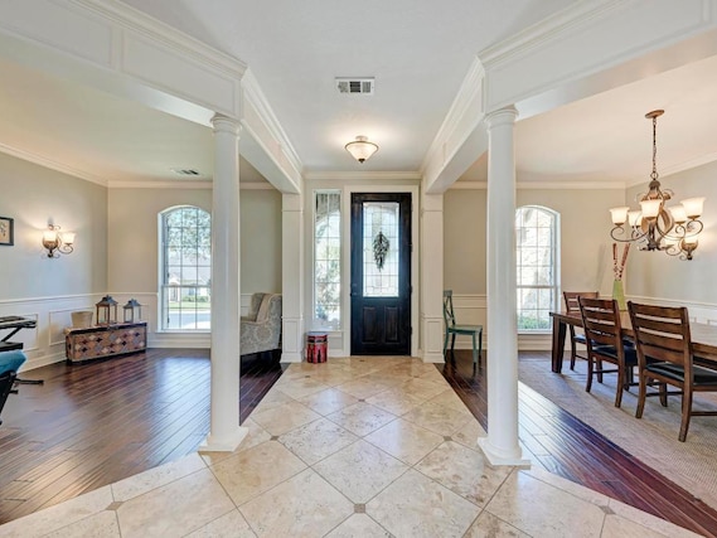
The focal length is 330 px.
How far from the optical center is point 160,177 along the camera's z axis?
538 centimetres

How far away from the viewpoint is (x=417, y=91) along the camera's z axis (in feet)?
9.05

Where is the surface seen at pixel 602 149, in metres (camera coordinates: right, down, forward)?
(3.02, -1.48, 4.05)

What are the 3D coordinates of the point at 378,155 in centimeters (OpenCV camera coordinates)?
(27, -149, 434)

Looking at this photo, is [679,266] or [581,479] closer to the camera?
[581,479]

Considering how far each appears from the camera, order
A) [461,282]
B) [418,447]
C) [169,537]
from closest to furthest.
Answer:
[169,537]
[418,447]
[461,282]

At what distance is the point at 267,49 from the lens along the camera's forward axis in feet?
7.40

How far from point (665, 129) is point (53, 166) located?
7.62 m

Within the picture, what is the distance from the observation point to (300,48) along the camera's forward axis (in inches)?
87.8

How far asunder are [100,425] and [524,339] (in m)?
5.72

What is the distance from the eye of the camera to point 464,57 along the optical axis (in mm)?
2304

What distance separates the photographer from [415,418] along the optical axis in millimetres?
2902

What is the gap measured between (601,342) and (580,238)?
275 centimetres

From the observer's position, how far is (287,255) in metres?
4.94

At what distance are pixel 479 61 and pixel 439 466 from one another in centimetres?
278

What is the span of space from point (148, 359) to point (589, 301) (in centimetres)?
586

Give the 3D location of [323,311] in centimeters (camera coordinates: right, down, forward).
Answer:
(-56, 68, 526)

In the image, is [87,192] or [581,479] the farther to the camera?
[87,192]

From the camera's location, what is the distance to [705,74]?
2.47 m

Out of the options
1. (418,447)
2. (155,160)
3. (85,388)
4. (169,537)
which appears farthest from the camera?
(155,160)

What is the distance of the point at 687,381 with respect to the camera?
251 cm

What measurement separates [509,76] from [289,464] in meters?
2.96

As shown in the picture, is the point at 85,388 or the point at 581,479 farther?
the point at 85,388
